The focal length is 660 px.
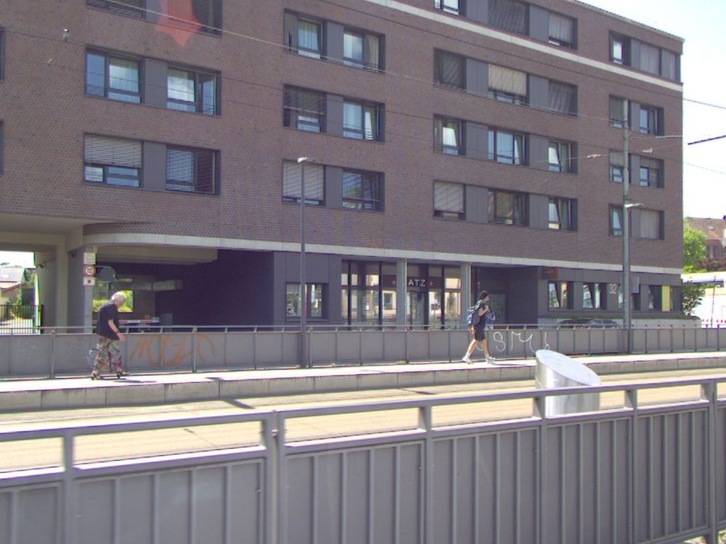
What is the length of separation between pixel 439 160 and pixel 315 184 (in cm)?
662

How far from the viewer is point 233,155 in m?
24.7

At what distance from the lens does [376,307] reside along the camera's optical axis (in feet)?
101

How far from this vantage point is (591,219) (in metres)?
36.5

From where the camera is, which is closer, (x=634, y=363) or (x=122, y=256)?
(x=634, y=363)

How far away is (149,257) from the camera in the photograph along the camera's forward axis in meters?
31.8

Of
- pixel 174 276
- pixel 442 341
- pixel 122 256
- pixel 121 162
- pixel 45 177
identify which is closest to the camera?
pixel 442 341

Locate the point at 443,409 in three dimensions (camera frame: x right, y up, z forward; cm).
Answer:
(125, -207, 1036)

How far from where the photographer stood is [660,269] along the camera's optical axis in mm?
40044

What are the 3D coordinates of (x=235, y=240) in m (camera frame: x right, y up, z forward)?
(-4.85, 1.15, 24.60)

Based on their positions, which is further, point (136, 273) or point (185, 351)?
point (136, 273)

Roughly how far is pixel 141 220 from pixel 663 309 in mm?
29800

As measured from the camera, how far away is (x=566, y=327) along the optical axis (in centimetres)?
2057

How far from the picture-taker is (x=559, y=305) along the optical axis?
35035 millimetres

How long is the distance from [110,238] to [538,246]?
21097 millimetres

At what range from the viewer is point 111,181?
73.2ft

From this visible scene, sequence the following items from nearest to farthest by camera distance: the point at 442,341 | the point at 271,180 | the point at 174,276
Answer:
the point at 442,341, the point at 271,180, the point at 174,276

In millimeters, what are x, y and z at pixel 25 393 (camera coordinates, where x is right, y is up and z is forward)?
(-5256, -1820, 9785)

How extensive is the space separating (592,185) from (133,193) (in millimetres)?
25021

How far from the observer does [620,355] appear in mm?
18261

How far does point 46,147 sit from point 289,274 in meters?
9.88

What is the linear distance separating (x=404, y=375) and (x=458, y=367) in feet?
4.94

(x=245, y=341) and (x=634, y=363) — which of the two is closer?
(x=245, y=341)
